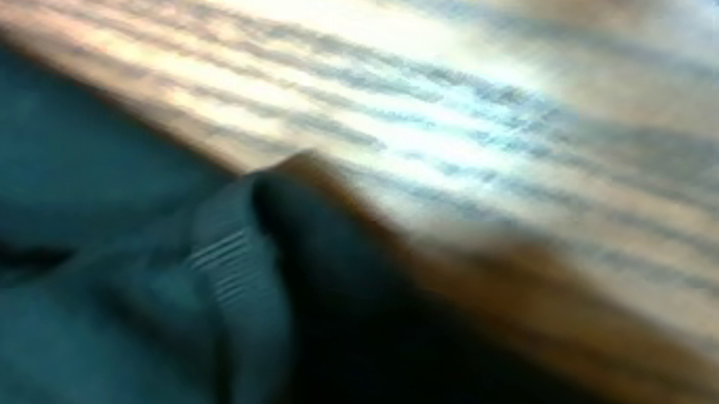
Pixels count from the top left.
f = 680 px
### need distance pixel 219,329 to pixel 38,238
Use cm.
4.5 cm.

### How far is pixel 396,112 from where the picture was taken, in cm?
12.9 cm.

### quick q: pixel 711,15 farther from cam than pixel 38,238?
Nope.

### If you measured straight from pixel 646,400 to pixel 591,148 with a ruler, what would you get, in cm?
5.0 cm.

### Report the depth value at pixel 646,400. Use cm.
12.4 cm.

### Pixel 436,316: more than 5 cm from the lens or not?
Yep.

